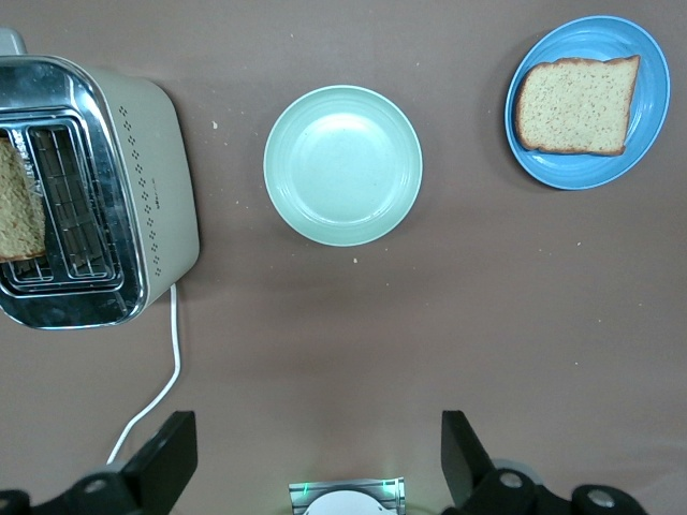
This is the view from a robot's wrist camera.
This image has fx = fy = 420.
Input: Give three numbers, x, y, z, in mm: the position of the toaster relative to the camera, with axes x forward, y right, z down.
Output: [357, -220, -111]
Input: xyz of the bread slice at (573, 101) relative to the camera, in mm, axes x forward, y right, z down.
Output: [501, 275, -195]
